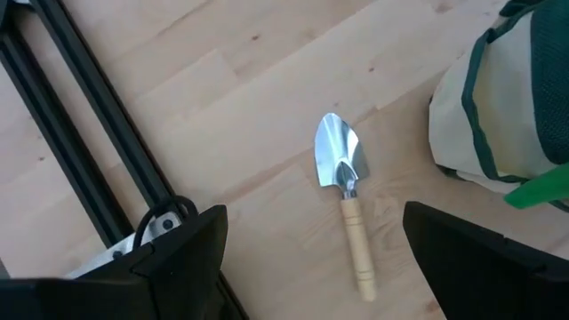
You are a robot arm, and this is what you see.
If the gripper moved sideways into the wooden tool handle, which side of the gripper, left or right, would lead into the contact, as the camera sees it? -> right
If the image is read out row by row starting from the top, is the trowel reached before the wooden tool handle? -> yes
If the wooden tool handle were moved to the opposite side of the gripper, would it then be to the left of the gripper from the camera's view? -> yes
